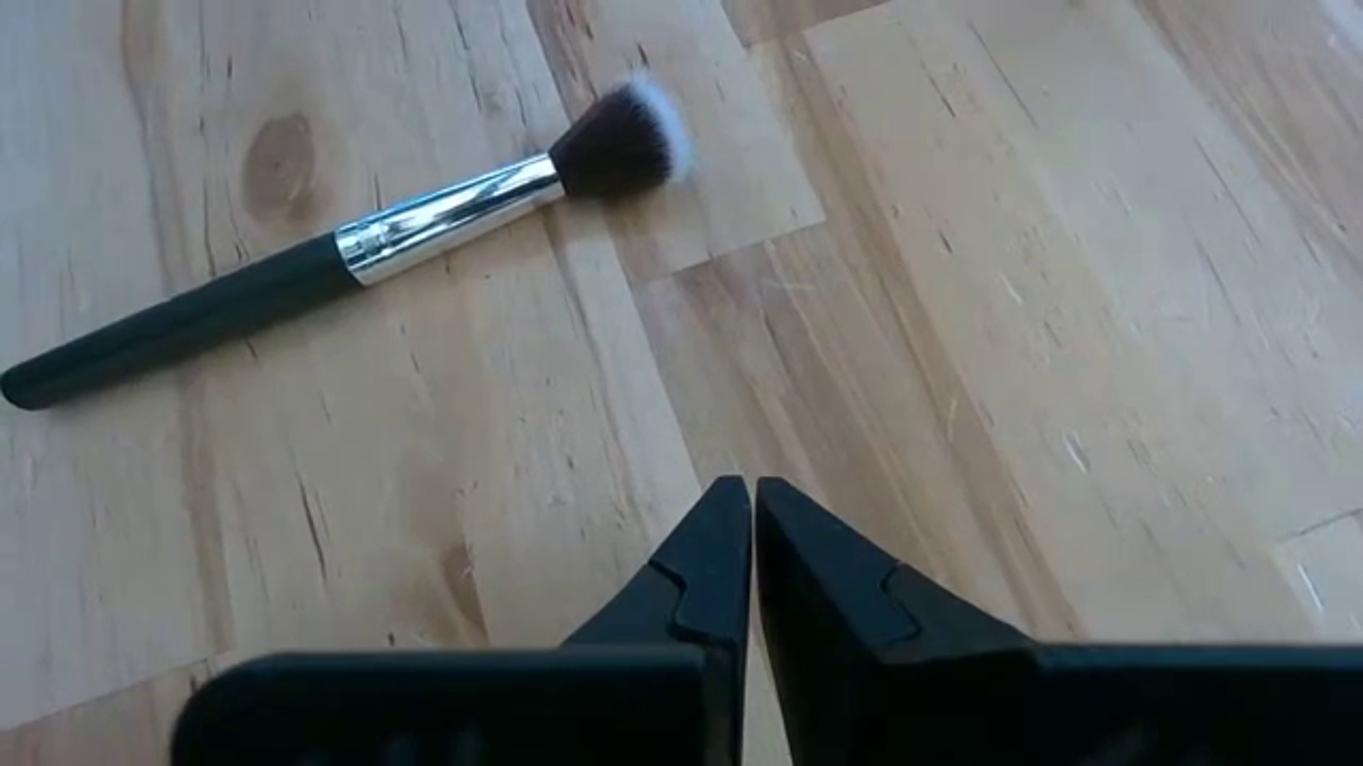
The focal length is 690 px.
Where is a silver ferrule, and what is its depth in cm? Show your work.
Pixel: (405, 235)
Opposite edges: (343, 260), (557, 177)
Apparent span = sqrt((557 - 343)^2 + (260 - 177)^2) = 230 px
Actual span ≈ 4.5 cm
Distance = focal length * actual span / apparent span = 690 * 4.5 / 230 = 13.5 cm
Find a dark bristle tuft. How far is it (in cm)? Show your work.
Pixel: (622, 150)
Opposite edges: (598, 101), (638, 192)
Apparent span = sqrt((638 - 598)^2 + (192 - 101)^2) = 99 px
Actual span ≈ 2.0 cm
Distance = focal length * actual span / apparent span = 690 * 2.0 / 99 = 13.9 cm
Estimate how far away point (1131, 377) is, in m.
0.13
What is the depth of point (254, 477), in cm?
13.0
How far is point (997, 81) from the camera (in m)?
0.15
